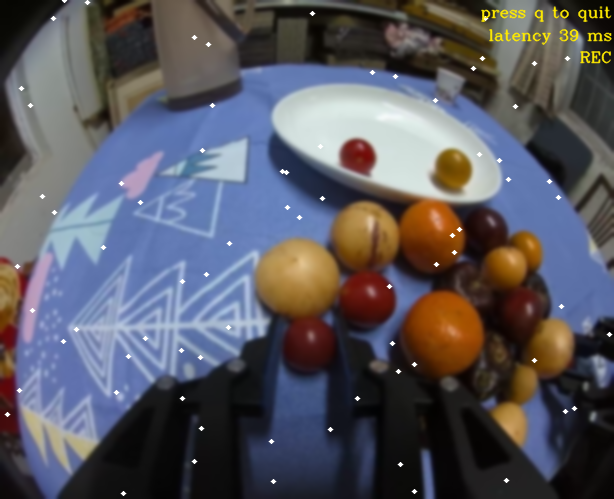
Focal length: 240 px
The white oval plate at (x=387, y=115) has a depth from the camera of 10.8 inches.
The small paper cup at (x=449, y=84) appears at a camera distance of 13.9 inches.
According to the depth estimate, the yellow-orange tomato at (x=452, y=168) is 6.7 inches from the camera.
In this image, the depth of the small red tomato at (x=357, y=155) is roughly 6.6 inches.
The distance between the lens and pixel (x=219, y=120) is 10.9 inches.
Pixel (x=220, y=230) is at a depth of 6.5 inches.
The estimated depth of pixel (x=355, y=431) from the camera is 3.8 inches.
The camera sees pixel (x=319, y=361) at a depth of 4.1 inches.
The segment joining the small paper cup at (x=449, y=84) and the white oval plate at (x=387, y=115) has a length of 11.9 inches.
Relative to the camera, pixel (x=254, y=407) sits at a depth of 2.5 inches.
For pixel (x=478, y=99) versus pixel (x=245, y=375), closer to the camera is pixel (x=245, y=375).
